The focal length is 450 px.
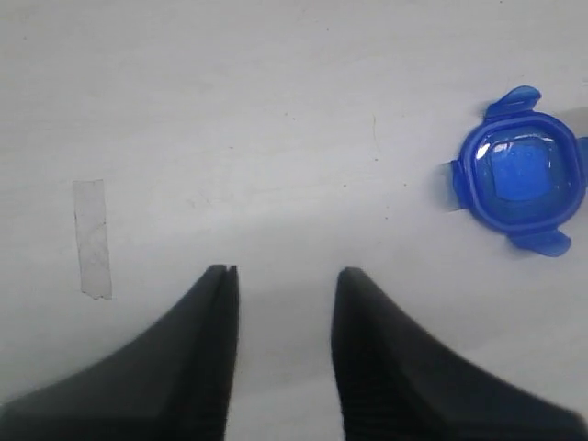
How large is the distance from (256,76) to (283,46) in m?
0.023

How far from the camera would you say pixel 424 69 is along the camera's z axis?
0.877 ft

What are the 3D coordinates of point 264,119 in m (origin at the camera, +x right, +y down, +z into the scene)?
(-0.016, -0.046, 0.258)

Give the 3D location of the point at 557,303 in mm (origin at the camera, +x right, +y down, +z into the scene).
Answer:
(153, 60, 264)

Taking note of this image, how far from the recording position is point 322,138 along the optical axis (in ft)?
0.867

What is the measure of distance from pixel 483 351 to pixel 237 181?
6.75 inches

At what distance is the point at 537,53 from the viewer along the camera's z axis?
272mm

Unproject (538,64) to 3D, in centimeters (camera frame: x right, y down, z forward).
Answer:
(14.7, -8.0, 27.2)

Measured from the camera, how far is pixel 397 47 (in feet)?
0.881

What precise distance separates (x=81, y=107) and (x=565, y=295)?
0.298 m

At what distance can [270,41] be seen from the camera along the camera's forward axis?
0.260 meters

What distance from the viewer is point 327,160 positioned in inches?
10.40

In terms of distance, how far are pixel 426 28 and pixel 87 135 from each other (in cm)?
20.7

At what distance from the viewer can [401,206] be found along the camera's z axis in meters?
0.261

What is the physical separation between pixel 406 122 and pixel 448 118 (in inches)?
0.98

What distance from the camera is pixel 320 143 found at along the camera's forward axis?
0.264 metres

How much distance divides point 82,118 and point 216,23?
9.4cm

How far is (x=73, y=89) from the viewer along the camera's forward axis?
0.260 m
